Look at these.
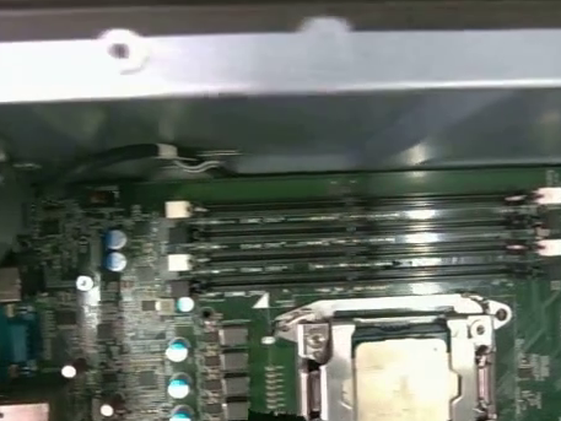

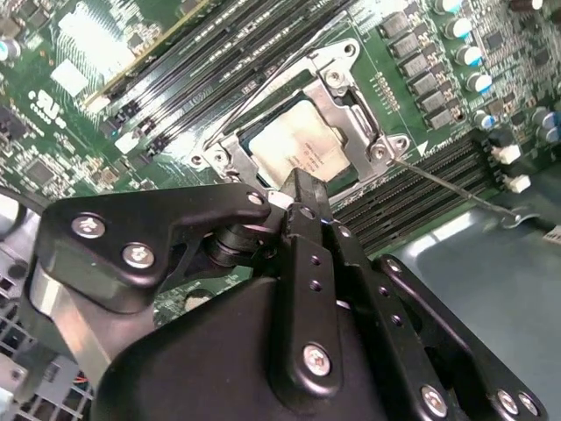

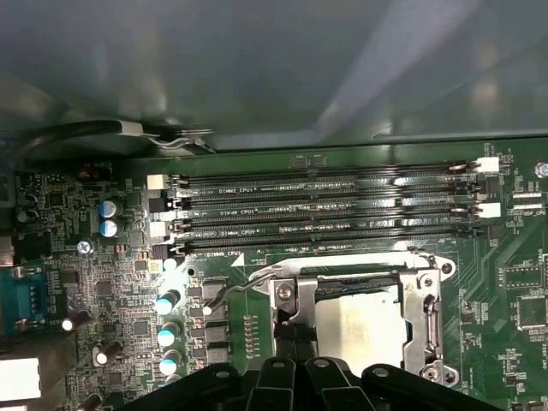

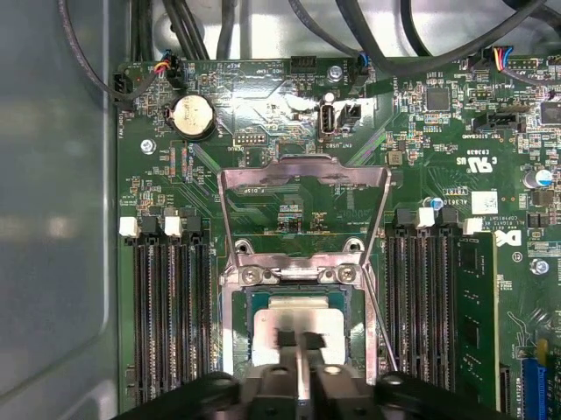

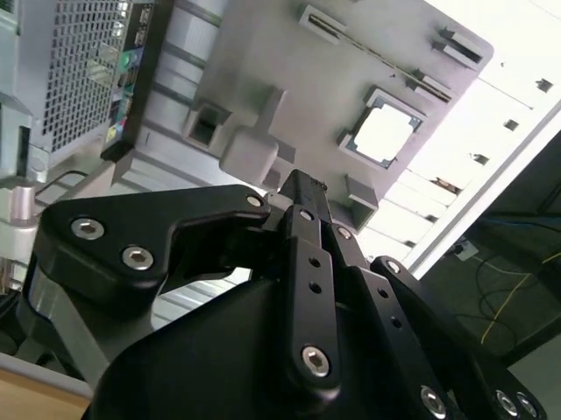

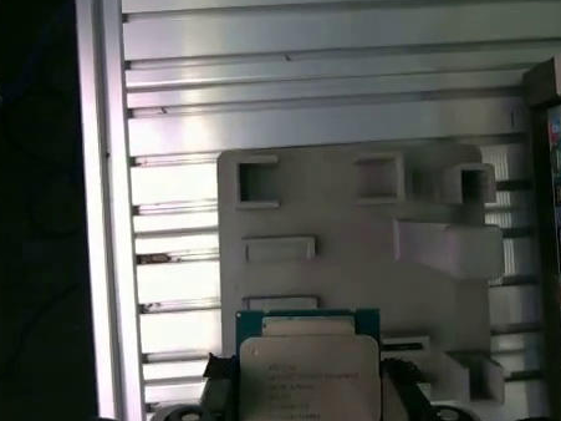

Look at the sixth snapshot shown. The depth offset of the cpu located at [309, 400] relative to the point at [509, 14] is -0.262 m.
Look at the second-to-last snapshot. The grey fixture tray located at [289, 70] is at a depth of 0.313 m.
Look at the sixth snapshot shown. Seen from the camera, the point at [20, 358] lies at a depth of 1.208 m.
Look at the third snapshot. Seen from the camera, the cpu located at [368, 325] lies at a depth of 0.163 m.
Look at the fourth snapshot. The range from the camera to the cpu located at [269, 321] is 0.167 m.
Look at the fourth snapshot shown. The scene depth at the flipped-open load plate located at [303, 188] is 0.176 m.
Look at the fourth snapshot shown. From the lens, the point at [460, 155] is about 0.176 m away.
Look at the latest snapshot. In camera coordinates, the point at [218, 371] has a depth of 0.145 m.
